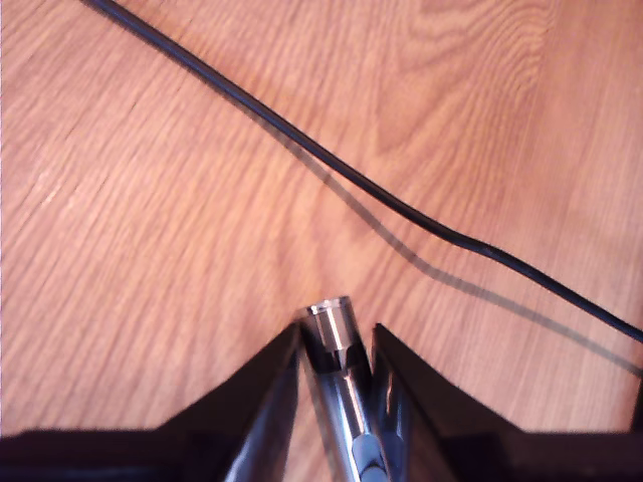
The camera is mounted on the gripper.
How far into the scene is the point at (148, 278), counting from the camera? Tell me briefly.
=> Estimated at 0.126 m.
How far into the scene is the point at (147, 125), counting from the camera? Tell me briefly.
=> Estimated at 0.137 m.
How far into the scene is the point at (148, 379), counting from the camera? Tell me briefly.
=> Estimated at 0.120 m.
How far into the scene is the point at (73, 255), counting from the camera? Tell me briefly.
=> Estimated at 0.120 m.
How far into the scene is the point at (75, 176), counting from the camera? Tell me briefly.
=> Estimated at 0.125 m.
